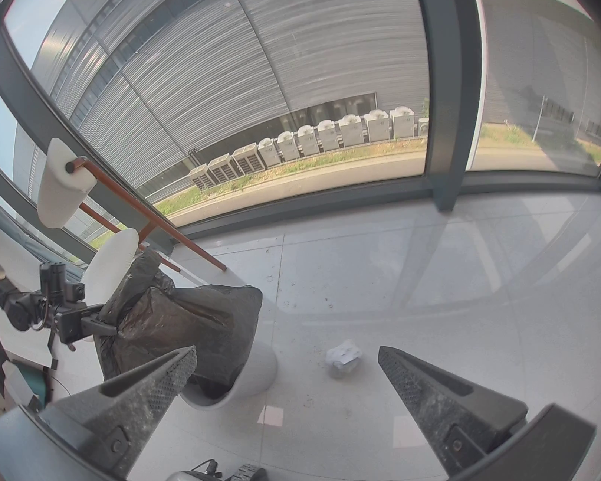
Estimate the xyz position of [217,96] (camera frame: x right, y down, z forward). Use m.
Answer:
(-0.271, -0.495, 0.538)

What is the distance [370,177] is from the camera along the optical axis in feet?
2.551

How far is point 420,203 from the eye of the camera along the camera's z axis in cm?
71.8

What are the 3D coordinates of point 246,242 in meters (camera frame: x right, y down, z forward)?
(-0.253, 0.008, 0.889)

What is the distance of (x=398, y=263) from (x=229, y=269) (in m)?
0.692

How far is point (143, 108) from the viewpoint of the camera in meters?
0.526

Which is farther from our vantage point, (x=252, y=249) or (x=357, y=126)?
(x=252, y=249)

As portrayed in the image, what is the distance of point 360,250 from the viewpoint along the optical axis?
26.99 inches

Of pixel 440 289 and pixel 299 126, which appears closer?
pixel 440 289

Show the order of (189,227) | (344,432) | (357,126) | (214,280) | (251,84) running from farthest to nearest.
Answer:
(189,227) → (214,280) → (357,126) → (251,84) → (344,432)

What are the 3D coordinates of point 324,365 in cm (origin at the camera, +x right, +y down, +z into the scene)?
(7.5, 36.2, 49.7)

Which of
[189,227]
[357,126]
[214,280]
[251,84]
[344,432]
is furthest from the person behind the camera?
[189,227]

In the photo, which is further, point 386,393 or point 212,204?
point 212,204

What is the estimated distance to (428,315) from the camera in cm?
48.8

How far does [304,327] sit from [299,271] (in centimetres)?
20.9

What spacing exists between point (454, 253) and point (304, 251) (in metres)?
0.550

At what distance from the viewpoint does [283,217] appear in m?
0.878

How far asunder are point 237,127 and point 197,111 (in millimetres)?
160

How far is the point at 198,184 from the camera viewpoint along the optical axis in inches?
33.18

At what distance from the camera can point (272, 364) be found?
0.510 meters

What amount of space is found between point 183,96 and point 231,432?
1155 millimetres

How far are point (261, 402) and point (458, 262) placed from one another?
785 millimetres

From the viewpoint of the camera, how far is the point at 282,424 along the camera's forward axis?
1.366ft
